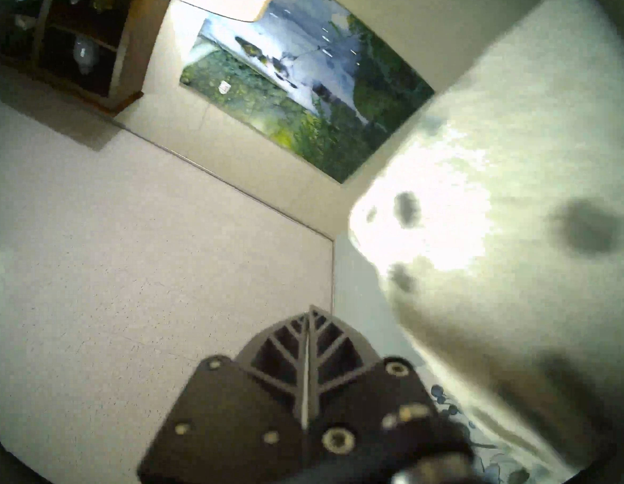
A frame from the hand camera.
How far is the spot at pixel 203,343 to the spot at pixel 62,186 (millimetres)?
approximately 1149 millimetres

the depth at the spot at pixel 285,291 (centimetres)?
approximately 170.0 centimetres

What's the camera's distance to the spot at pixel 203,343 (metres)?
approximately 1.232 metres

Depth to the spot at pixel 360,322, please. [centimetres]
approximately 151.5 centimetres

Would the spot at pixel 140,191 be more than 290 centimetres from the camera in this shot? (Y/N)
N

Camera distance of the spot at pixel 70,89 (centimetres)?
approximately 106.1 centimetres

